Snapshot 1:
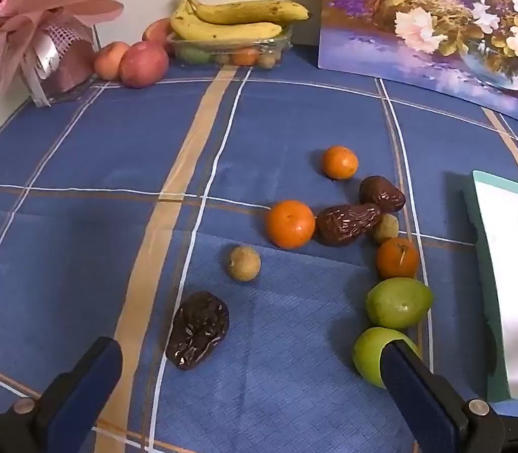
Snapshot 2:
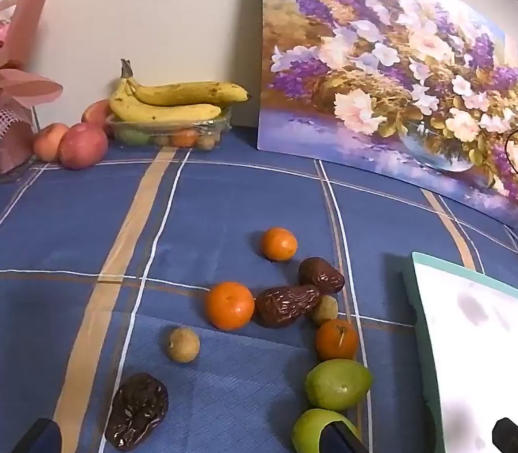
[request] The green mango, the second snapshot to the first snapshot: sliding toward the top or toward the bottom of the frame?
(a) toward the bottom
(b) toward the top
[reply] (b) toward the top
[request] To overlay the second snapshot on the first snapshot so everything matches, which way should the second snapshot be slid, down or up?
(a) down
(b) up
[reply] (b) up
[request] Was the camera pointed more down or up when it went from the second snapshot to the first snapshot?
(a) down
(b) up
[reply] (a) down
